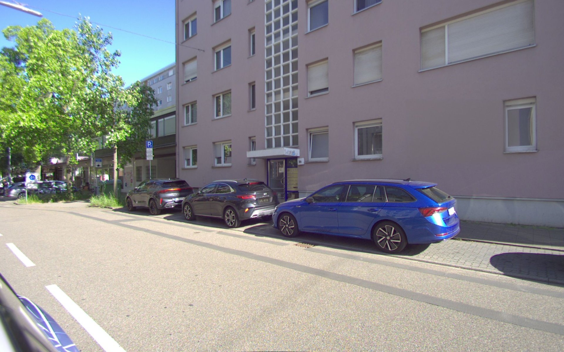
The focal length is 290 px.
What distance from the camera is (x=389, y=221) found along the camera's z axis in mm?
6003

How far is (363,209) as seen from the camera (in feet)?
20.6

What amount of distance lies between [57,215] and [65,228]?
210 inches

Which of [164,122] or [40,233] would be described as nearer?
[40,233]

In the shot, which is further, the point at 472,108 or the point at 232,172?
the point at 232,172

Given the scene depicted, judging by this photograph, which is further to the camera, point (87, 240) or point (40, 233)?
point (40, 233)

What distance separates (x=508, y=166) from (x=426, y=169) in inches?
81.9

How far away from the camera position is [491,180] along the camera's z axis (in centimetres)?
836

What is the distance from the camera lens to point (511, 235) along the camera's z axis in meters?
6.84

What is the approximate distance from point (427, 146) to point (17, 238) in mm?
12409

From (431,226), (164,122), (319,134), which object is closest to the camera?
(431,226)

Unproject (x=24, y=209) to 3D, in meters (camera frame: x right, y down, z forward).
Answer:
(-14.47, 1.94, 16.76)

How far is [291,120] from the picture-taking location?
16017 mm

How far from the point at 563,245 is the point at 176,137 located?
23.7 m

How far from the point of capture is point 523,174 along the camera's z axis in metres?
7.92

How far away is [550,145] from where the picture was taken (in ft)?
24.8

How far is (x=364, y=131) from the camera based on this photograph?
12993 millimetres

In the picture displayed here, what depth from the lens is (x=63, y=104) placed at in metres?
21.7

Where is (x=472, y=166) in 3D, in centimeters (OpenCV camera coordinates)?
(577, -25, 868)

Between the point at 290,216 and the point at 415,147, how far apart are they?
5.12 metres

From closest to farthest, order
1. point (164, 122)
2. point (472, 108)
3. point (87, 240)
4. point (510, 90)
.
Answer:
point (87, 240) → point (510, 90) → point (472, 108) → point (164, 122)

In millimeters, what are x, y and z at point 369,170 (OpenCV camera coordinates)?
(3386, -168, 10809)

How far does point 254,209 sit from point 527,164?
762 cm
